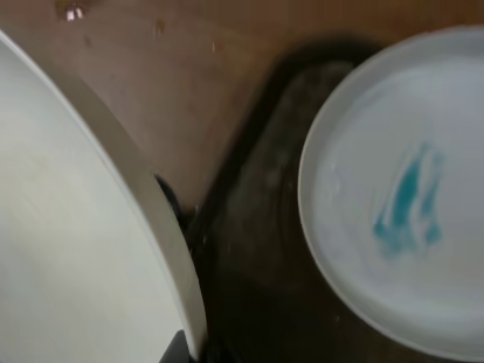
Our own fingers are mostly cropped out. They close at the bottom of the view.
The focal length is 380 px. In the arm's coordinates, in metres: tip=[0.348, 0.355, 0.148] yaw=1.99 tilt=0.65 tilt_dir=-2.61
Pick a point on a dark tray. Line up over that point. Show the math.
Dark tray: at (256, 252)
Going straight down, the gripper lands at: (221, 314)
Gap right in the picture ≈ 0.023 m
Gap up in the picture ≈ 0.039 m
Picture right, in the arm's axes = (cos(yaw), sin(yaw)) = (cos(1.99), sin(1.99)) = (-0.407, 0.913)
Picture up, in the arm's axes = (-sin(yaw), cos(yaw)) = (-0.913, -0.407)
Move = gap right × picture right + gap up × picture up = 0.023 × (-0.407, 0.913) + 0.039 × (-0.913, -0.407) = (-0.045, 0.005) m
Target = tip + move = (0.348, 0.355) + (-0.045, 0.005) = (0.303, 0.360) m
Length of the move = √((-0.045)² + 0.005²) = 0.045 m
Lined up before moving (within 0.02 m)? 0.045 ≥ 0.02, so no
